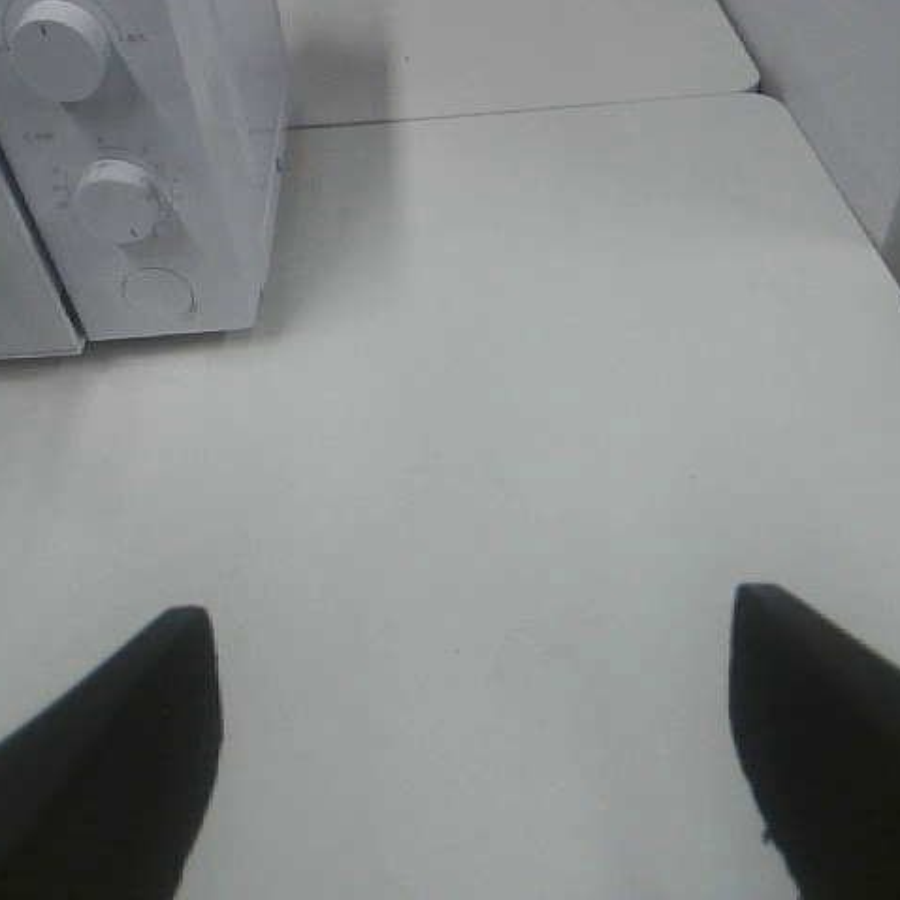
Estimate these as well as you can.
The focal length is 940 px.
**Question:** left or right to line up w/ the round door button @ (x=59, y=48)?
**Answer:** Left

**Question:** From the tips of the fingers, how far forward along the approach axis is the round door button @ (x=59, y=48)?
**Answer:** 31.0 centimetres

